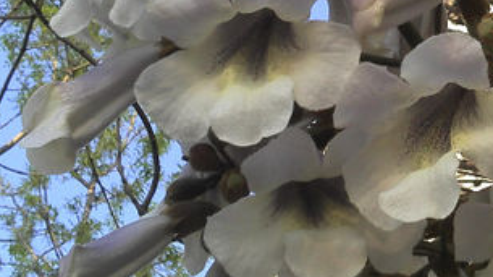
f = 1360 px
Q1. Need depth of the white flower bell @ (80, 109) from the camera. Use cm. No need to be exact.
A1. Depth: 41 centimetres.

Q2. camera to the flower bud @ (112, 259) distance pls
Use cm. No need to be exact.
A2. I'd say 42 centimetres.

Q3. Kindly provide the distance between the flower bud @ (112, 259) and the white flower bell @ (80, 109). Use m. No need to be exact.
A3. Just about 0.05 metres.

